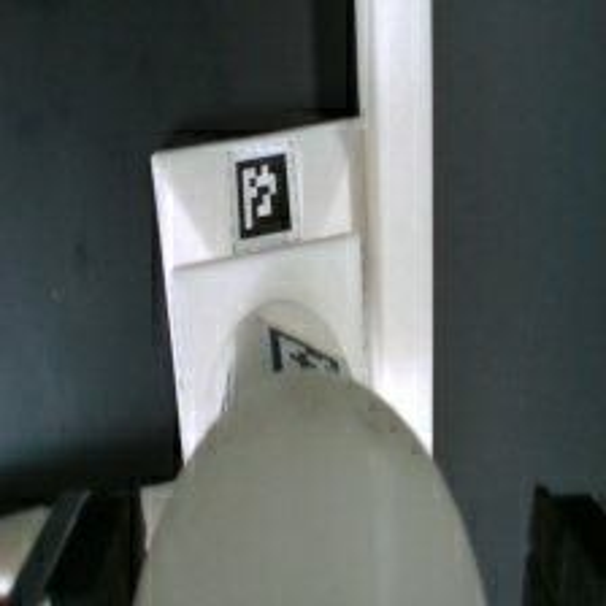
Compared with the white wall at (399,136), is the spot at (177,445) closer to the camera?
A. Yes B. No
B
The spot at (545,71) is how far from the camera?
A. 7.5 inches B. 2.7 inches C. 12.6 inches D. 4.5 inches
A
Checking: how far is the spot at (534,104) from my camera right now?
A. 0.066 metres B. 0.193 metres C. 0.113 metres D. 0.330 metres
B
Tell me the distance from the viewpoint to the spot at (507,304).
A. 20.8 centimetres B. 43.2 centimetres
A
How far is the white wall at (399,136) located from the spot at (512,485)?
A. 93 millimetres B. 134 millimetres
B
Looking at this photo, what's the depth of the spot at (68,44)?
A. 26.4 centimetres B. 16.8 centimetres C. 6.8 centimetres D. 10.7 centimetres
B
